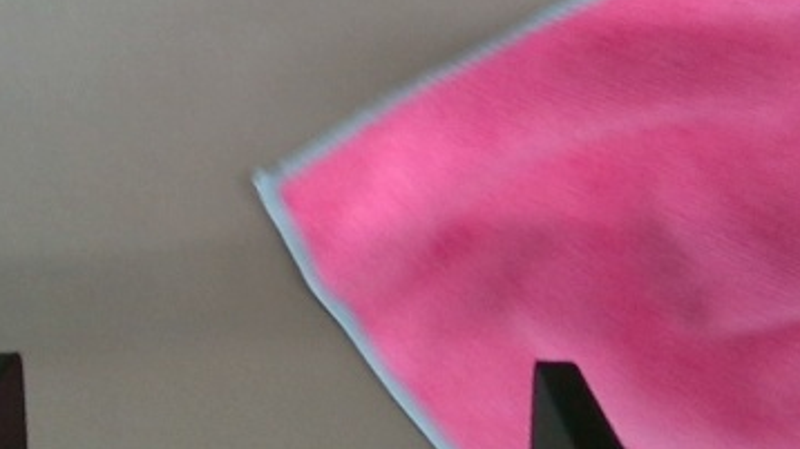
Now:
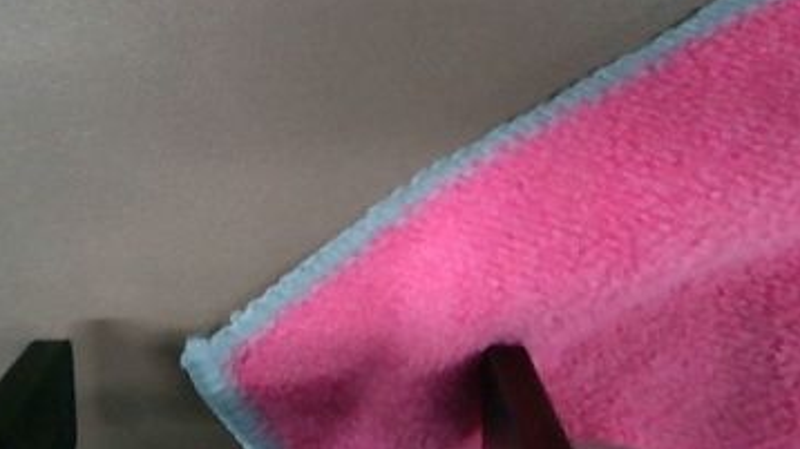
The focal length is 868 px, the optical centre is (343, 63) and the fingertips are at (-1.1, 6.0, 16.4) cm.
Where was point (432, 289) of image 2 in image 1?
[392, 156]
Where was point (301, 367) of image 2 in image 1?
[317, 193]
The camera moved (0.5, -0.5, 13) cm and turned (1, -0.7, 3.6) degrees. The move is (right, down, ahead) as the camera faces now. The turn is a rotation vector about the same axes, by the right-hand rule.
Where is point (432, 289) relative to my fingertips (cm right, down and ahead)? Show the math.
Match in image 1: (392, 156)
Lens distortion: small
With the camera's turn undone = (392, 156) rotated by (-1, 0.7, -3.6) degrees = (409, 168)
Disparity in y = 168 - 289 = -121 px
Pixels from centre = 168 - 63 = 105 px
Depth = (focal length · move down - pixels from centre · move ahead) / disparity = (868 · (-0.5) - 105 · 13) / (-121) = (-434 - 1365) / (-121) = -1799 / (-121) = 14.9 cm
Right of the camera = (x - centre x) · depth / focal length = (432 - 343) · 14.9 / 868 = 1.5 cm
Down from the camera = (y - centre y) · depth / focal length = (289 - 63) · 14.9 / 868 = 3.9 cm
From the fingertips = (right, down, depth) - fingertips = (1.5, 3.9, 14.9) - (-1.1, 6.0, 16.4) = (2.6, -2.1, -1.5) cm
Is that point where the fingertips would close? no
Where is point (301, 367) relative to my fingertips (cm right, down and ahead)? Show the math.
Match in image 1: (317, 193)
Lens distortion: small
With the camera's turn undone = (317, 193) rotated by (-1, 0.7, -3.6) degrees = (336, 210)
Disparity in y = 210 - 367 = -157 px
Pixels from centre = 210 - 63 = 147 px
Depth = (focal length · move down - pixels from centre · move ahead) / disparity = (868 · (-0.5) - 147 · 13) / (-157) = (-434 - 1911) / (-157) = -2345 / (-157) = 14.9 cm
Right of the camera = (x - centre x) · depth / focal length = (301 - 343) · 14.9 / 868 = -0.7 cm
Down from the camera = (y - centre y) · depth / focal length = (367 - 63) · 14.9 / 868 = 5.2 cm
From the fingertips = (right, down, depth) - fingertips = (-0.7, 5.2, 14.9) - (-1.1, 6.0, 16.4) = (0.4, -0.8, -1.5) cm
Is that point where the fingertips would close? yes
